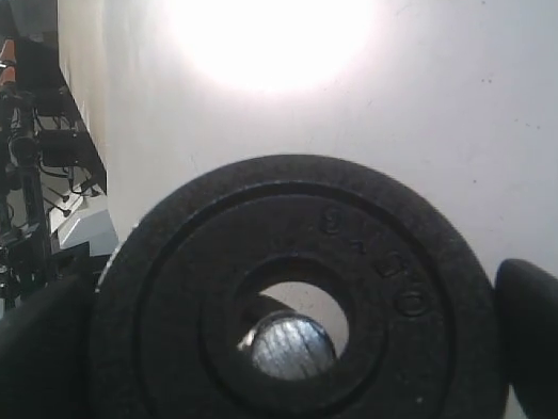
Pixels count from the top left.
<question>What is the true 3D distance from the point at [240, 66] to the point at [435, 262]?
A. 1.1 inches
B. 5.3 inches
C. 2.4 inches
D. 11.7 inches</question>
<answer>D.</answer>
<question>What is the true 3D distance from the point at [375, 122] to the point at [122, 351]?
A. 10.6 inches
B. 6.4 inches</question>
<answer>B.</answer>
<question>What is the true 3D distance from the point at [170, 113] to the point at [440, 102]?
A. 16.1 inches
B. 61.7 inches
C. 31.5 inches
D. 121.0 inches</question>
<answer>A.</answer>
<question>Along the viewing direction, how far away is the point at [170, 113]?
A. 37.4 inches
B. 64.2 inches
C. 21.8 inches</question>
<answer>C.</answer>
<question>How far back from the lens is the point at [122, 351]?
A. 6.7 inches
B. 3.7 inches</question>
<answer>B.</answer>
